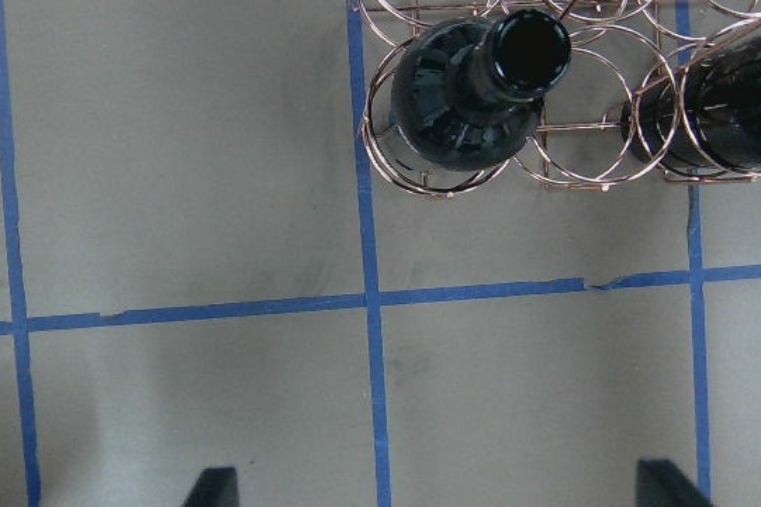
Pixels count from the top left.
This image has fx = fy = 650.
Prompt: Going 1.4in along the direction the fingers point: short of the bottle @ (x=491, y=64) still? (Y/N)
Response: Y.

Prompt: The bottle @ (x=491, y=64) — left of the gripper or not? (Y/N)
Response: N.

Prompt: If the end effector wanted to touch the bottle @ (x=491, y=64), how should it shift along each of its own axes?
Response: Right: 0.9in, up: 4.3in and forward: 2.3in.

